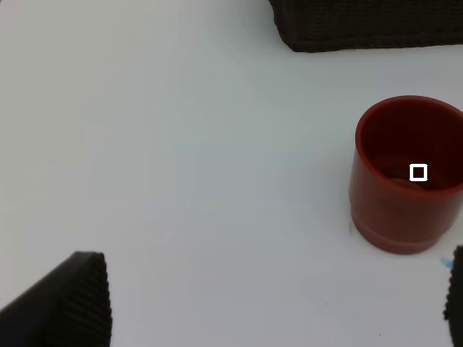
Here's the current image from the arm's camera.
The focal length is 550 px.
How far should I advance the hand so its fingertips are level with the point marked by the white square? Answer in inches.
11.5 inches from the fingertips.

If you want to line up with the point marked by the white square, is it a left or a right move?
My answer: right.

